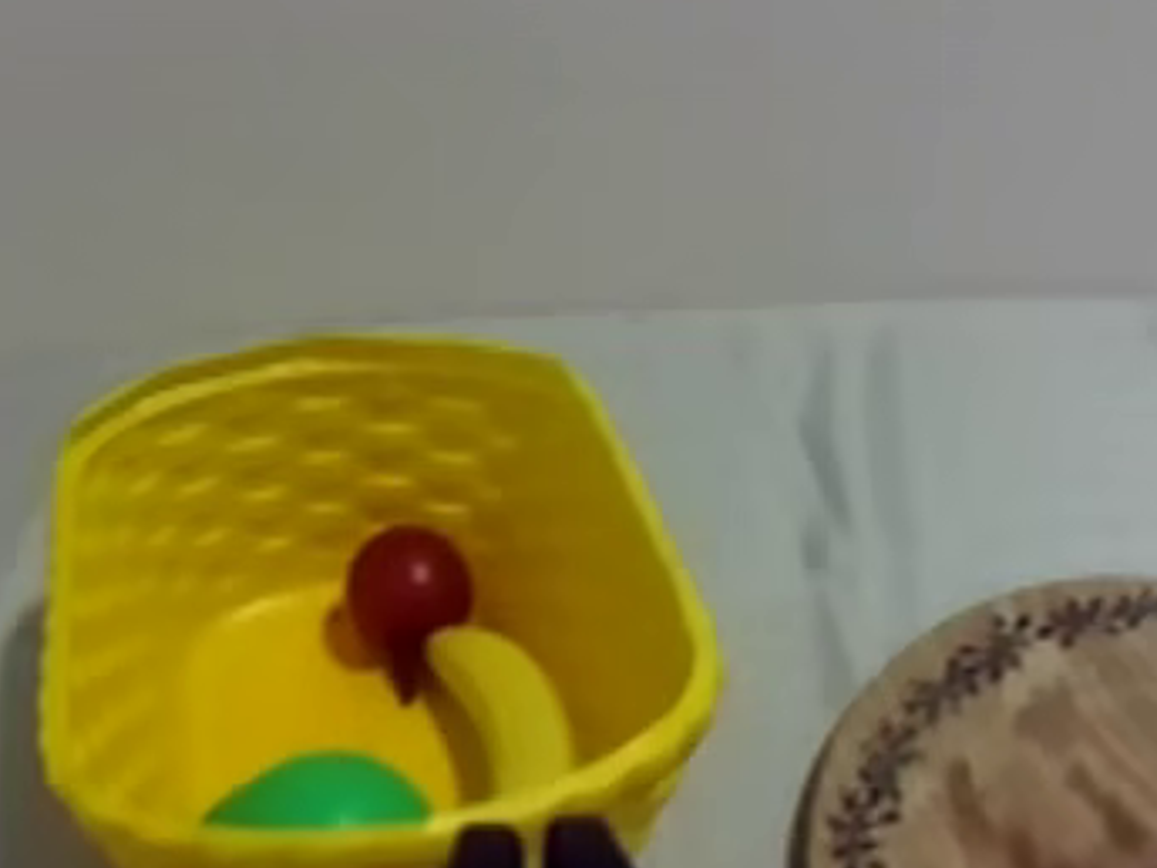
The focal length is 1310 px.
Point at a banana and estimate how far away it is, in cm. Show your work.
Pixel: (502, 714)
Edges: (470, 721), (550, 686)
Span in pixels = sqrt((550 - 470)^2 + (721 - 686)^2) = 87 px
True span: about 3.2 cm
Depth = focal length * true span / span in pixels = 1310 * 3.2 / 87 = 48.2 cm
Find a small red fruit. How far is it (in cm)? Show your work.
Pixel: (408, 580)
Edges: (374, 656), (440, 531)
Span in pixels = sqrt((440 - 374)^2 + (656 - 531)^2) = 141 px
True span: about 5.6 cm
Depth = focal length * true span / span in pixels = 1310 * 5.6 / 141 = 52.0 cm
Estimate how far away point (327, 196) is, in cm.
69.0
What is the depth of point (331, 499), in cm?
53.5
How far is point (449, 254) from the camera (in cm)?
71.5
